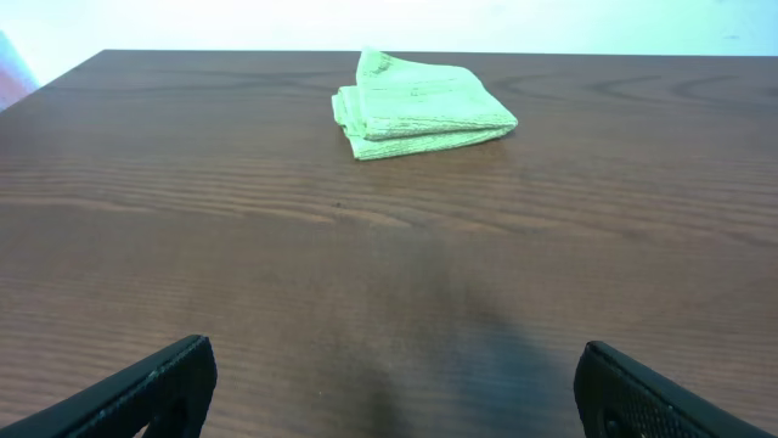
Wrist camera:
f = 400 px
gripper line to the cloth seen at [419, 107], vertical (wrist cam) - 0.003 meters up
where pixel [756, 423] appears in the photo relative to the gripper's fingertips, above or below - below
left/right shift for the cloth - 0.026 meters to the right
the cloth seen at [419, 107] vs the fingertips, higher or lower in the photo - higher
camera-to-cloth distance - 0.375 meters
